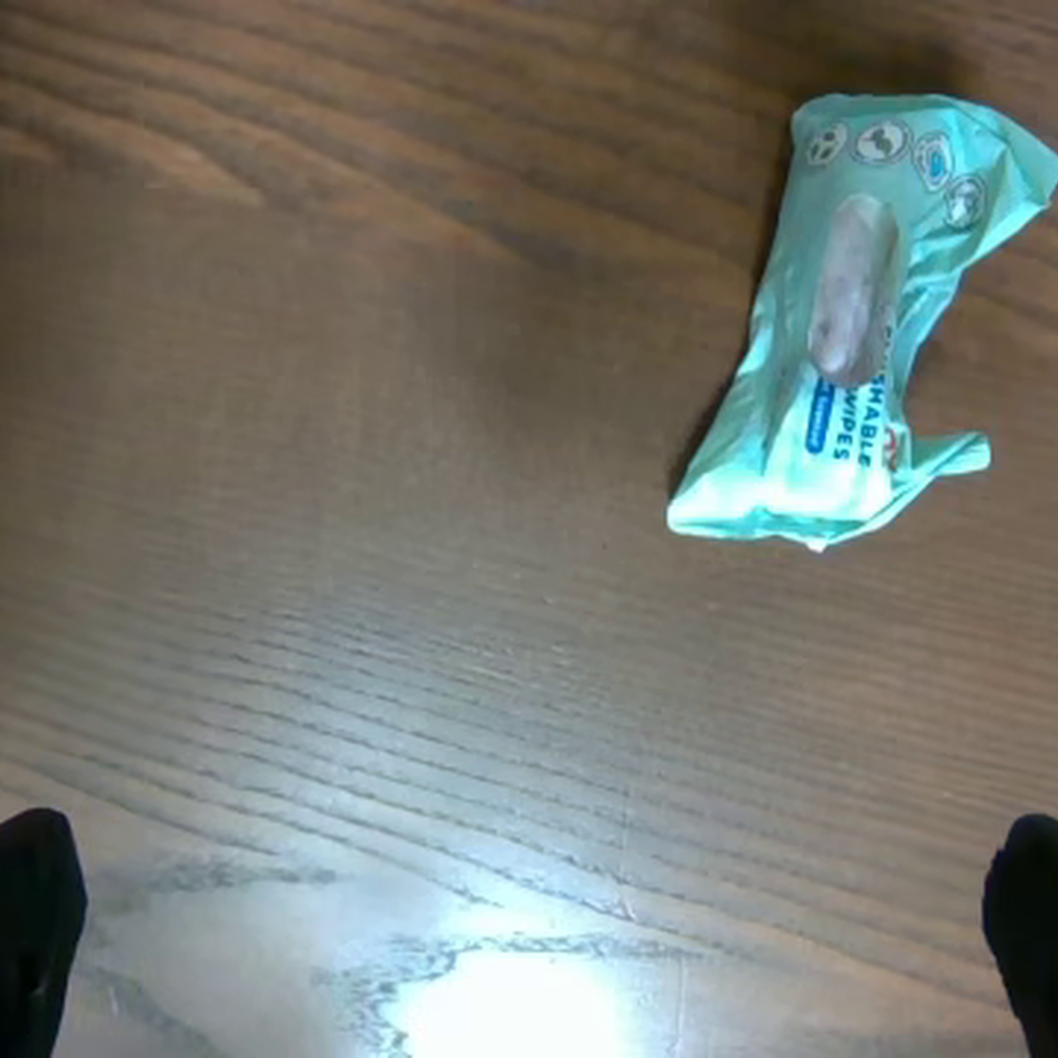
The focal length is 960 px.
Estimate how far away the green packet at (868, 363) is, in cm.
22.8
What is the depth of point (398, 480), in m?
0.270
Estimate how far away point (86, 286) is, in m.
0.268
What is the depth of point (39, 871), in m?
0.093
